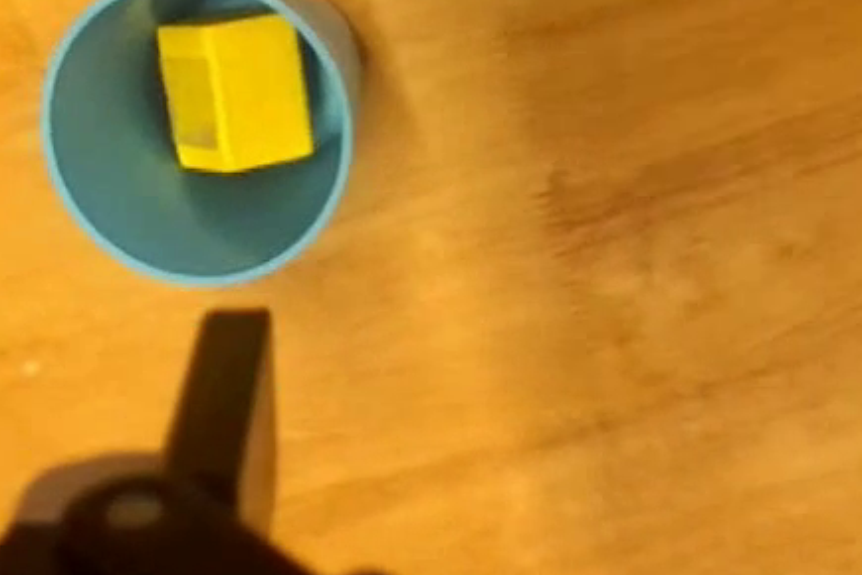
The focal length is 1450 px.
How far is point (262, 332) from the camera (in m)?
0.144
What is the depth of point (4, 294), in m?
0.465
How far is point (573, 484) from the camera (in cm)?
45.6
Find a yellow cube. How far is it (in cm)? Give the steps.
Position in the image: (244, 98)
Edges: (226, 19), (246, 172)
Size in the image = √((246 − 226)² + (172 − 19)²) = 154 px
Physical size ≈ 4.5 cm
Distance = focal length × physical size ÷ size in the image = 1450 × 4.5 ÷ 154 = 42.4 cm
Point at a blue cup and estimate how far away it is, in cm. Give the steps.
Position in the image: (111, 177)
Edges: (40, 118), (352, 139)
Size in the image = √((352 − 40)² + (139 − 118)²) = 313 px
Physical size ≈ 8.9 cm
Distance = focal length × physical size ÷ size in the image = 1450 × 8.9 ÷ 313 = 41.2 cm
